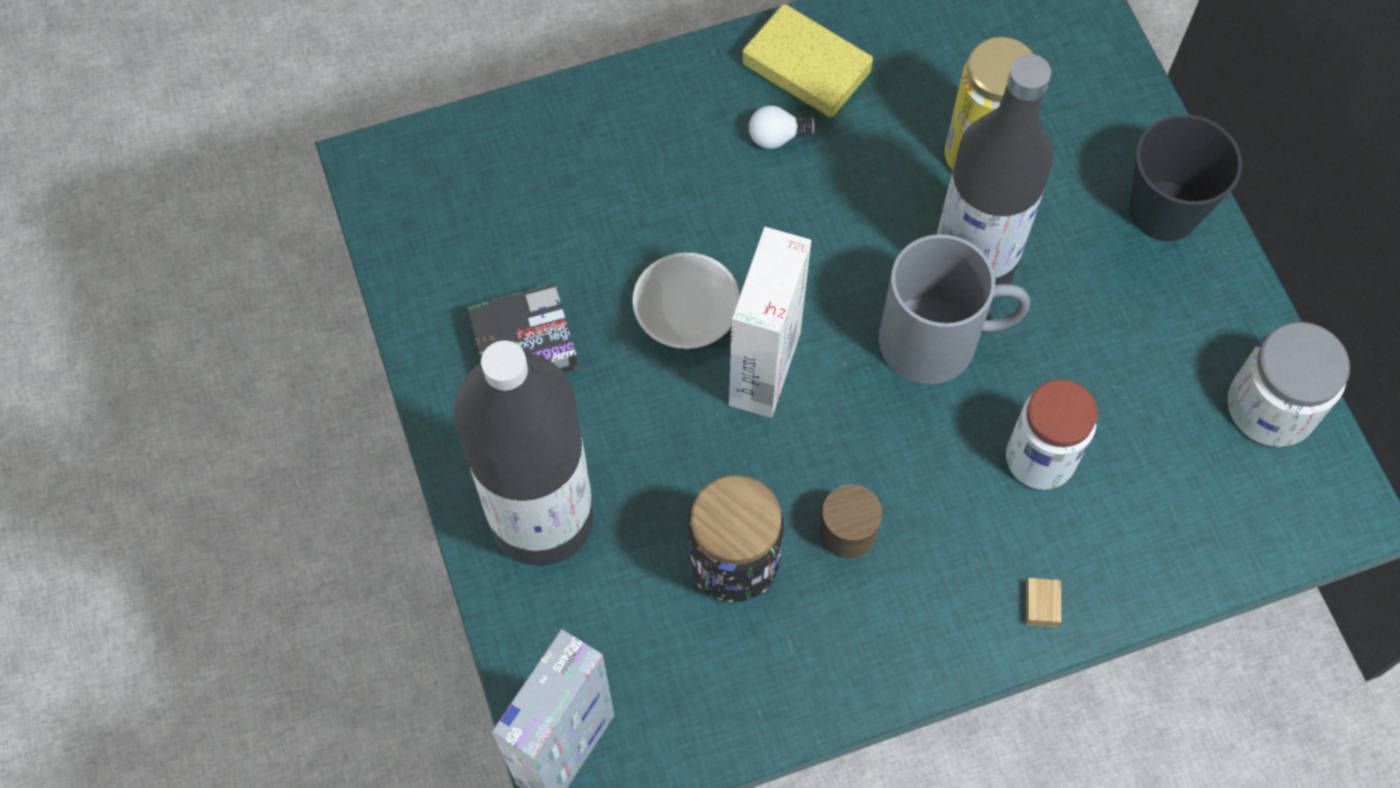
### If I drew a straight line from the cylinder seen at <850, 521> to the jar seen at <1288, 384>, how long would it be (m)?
0.37

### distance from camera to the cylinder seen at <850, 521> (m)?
1.44

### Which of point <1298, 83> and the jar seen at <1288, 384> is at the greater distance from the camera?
point <1298, 83>

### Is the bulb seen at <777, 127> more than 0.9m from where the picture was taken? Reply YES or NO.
YES

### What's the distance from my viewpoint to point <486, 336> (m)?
1.52

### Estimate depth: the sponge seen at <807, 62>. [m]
1.64

